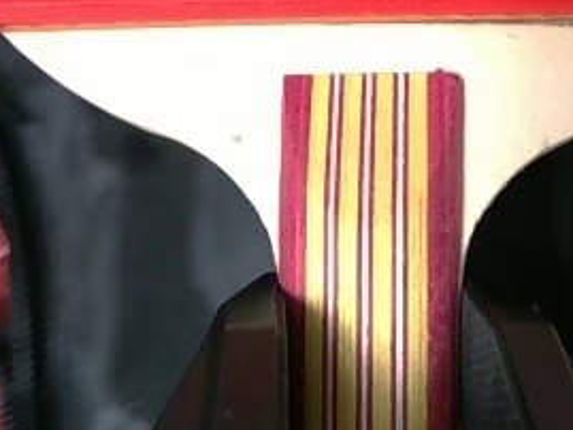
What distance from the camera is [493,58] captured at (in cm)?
11.9

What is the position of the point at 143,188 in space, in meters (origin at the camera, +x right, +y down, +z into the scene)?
(-0.031, -0.006, 0.185)

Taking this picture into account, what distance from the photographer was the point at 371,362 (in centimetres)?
11.8

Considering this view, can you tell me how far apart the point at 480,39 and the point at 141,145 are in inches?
3.53

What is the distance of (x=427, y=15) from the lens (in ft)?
0.387

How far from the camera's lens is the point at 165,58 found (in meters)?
0.124

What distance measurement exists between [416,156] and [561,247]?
0.069m

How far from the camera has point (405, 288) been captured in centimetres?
11.8

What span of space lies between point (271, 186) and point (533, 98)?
4.0 cm

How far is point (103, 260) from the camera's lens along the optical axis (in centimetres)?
18.7

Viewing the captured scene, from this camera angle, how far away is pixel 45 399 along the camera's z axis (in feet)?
0.620

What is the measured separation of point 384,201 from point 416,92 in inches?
0.63

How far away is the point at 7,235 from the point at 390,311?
106mm

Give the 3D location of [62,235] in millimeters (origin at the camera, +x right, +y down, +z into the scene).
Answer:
(-49, 5, 189)

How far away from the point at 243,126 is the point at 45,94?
0.082m

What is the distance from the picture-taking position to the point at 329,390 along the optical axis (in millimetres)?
119

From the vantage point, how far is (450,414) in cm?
11.8

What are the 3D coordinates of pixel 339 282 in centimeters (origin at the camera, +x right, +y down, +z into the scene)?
(0.8, 1.0, 11.9)
